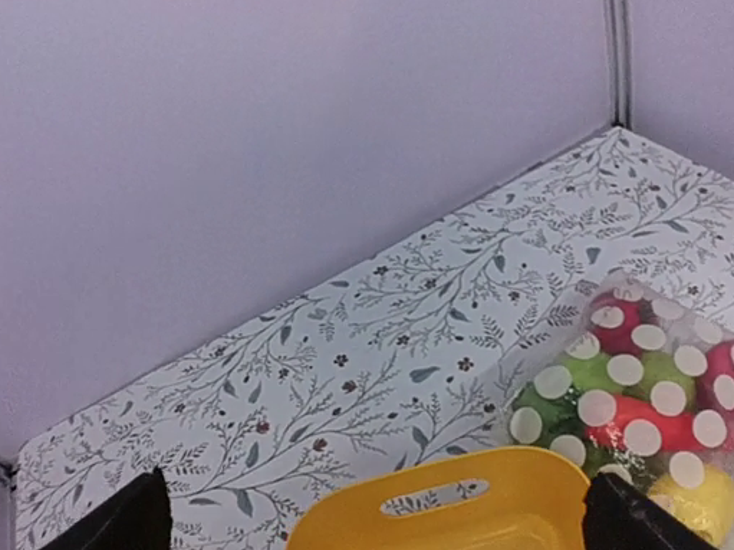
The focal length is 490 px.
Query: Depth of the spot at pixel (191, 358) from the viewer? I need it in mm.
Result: 622 mm
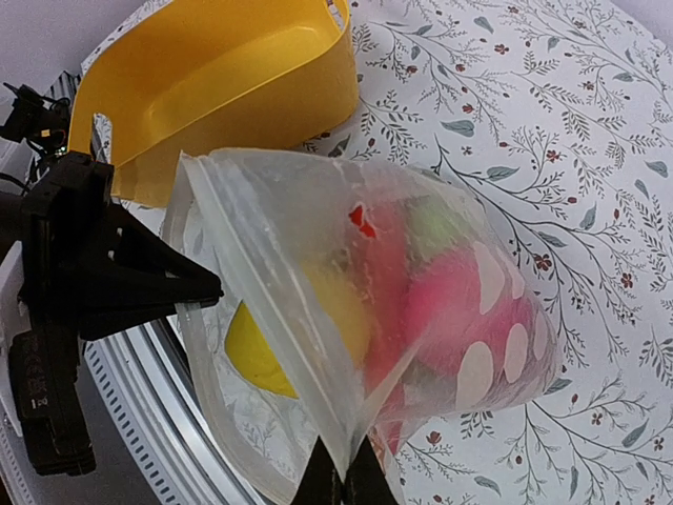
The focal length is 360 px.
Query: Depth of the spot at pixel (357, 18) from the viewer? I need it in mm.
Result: 386 mm
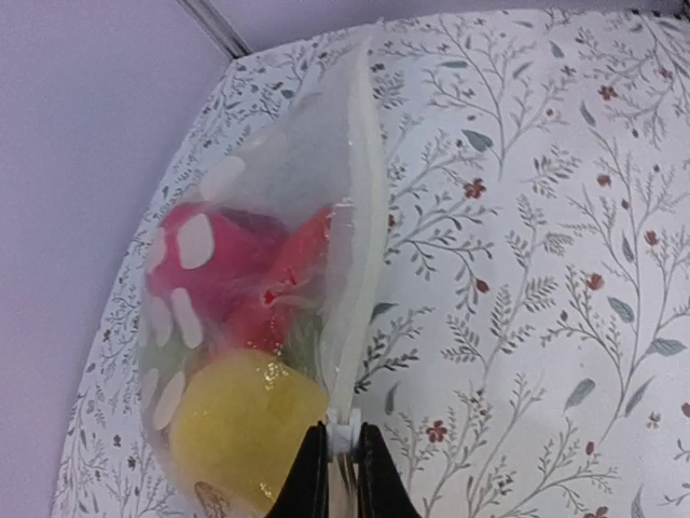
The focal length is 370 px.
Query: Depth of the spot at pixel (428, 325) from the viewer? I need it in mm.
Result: 245 mm
